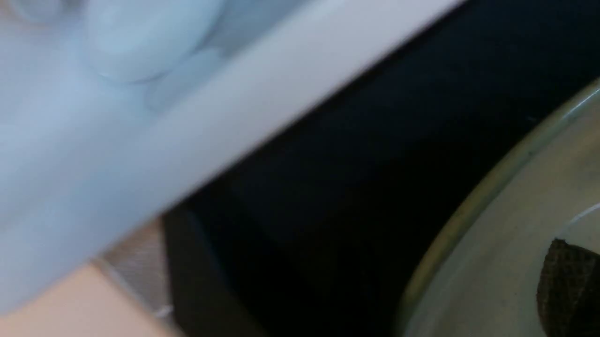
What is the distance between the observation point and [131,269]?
0.558ft

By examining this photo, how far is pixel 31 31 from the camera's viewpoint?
15.4 cm

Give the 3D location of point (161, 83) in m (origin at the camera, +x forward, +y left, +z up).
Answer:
(0.153, 0.051, 0.033)

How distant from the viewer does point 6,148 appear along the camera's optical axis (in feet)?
0.544

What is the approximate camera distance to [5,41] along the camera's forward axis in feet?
0.505

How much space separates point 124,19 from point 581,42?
161 millimetres

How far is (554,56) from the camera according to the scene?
0.154 metres

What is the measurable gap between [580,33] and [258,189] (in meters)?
0.131

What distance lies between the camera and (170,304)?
162 mm

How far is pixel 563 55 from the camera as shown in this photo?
15.4cm

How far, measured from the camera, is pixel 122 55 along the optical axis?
0.489 ft

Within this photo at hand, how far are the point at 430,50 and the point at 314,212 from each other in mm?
76

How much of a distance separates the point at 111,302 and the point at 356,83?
5.47 inches

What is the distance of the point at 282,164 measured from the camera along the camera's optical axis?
167 mm

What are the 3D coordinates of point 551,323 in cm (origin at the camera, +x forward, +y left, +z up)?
(10.6, -6.2, -3.7)

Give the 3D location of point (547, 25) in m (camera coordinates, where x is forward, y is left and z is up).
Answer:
(0.151, -0.087, 0.053)

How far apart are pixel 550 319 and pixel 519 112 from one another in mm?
82

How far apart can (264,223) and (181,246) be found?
0.036 m
